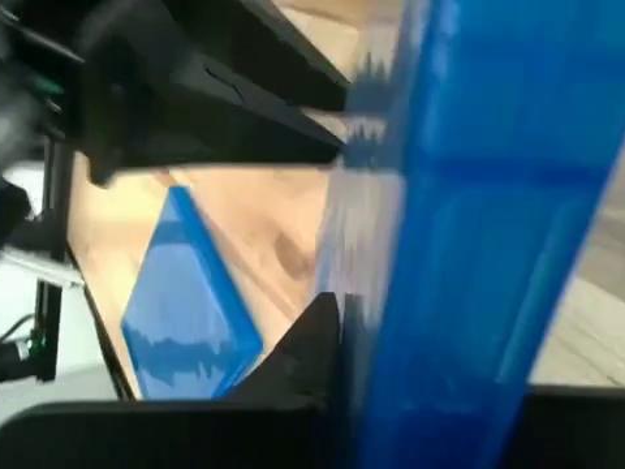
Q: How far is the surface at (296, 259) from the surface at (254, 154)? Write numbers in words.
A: Eight centimetres.
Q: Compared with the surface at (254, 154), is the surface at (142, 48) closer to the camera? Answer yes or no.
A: Yes.
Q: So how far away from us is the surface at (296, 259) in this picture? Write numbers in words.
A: Twenty-one centimetres.
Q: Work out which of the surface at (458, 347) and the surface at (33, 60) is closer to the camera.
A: The surface at (458, 347).
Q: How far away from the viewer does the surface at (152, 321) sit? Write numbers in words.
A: Thirty-four centimetres.
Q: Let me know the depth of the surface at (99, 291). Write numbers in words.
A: Forty-seven centimetres.
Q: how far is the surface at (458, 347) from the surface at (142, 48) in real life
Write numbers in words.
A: Eleven centimetres.
